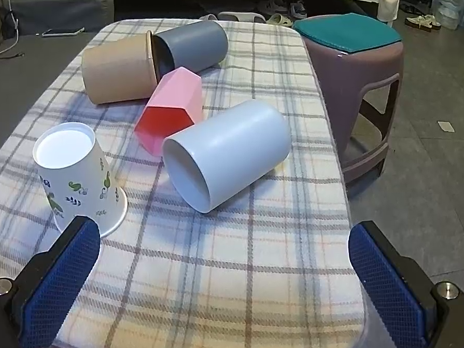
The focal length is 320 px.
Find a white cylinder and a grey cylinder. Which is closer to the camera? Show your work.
White cylinder: pixel (212, 159), depth ≈ 24.0 cm
Grey cylinder: pixel (198, 45), depth ≈ 41.8 cm
Comparison: 24.0 < 41.8
Closer to the camera: white cylinder
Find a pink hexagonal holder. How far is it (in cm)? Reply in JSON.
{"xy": [174, 106], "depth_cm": 29.2}
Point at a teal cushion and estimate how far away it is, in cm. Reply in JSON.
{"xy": [350, 33], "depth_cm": 71.6}
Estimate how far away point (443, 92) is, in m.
1.435
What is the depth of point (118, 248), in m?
0.241
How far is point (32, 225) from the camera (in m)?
0.247
